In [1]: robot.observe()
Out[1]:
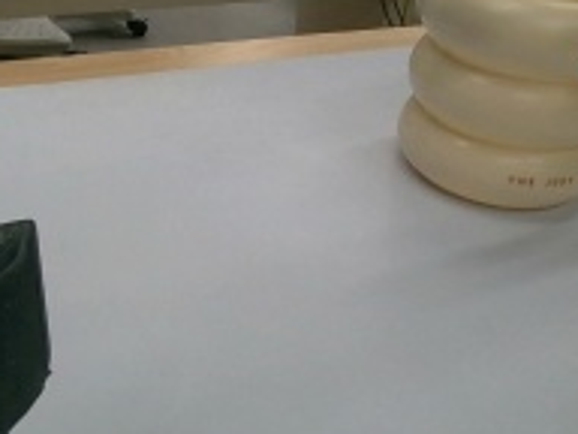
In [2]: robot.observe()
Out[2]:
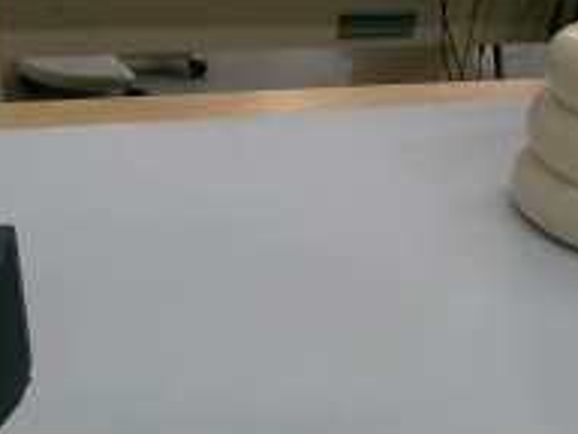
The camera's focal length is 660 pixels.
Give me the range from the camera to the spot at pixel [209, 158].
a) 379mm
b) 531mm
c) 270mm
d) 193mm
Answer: a
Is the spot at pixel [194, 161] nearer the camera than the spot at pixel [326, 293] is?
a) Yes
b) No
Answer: b
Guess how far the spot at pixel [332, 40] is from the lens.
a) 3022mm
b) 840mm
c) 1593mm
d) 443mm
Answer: c
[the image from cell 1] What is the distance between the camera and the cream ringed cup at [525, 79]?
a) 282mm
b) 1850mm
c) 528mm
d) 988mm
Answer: a
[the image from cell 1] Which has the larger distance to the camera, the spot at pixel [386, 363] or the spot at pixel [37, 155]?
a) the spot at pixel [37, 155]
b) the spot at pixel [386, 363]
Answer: a
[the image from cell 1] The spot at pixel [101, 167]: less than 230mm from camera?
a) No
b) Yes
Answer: a
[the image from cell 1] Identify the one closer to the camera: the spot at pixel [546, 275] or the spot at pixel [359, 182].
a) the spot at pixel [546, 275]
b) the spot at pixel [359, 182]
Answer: a
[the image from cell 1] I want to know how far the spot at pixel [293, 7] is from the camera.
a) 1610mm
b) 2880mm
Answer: a
